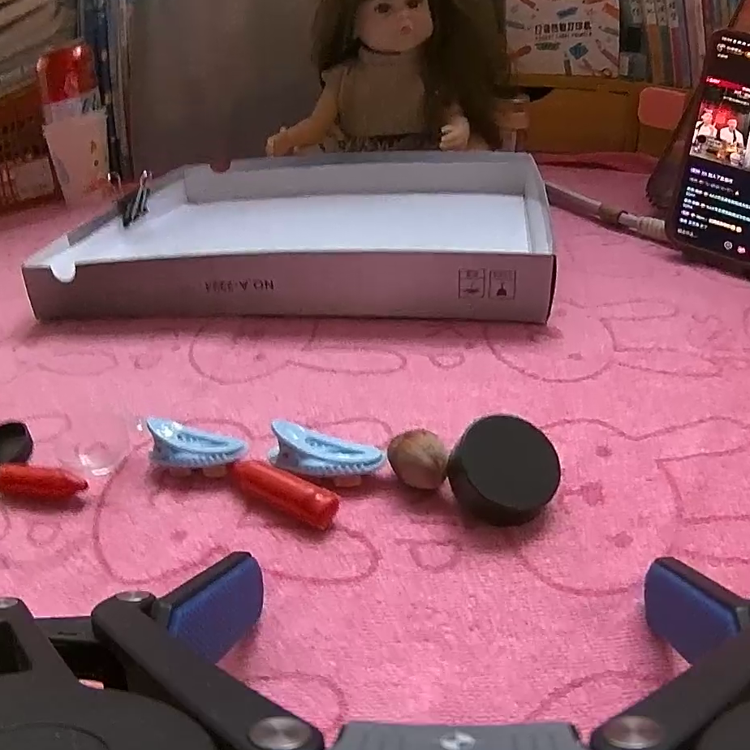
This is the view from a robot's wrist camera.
Would the doll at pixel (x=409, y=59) need a longer hook than the black puck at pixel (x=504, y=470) to pull it in to the camera?
Yes

If the robot collected items in top-down order as shown in the photo, which of the black puck or the doll would be collected later?
The black puck

In the OpenGL convention, where the camera looks down the negative z axis, which object has the more negative z value, the black puck or the doll?
The doll

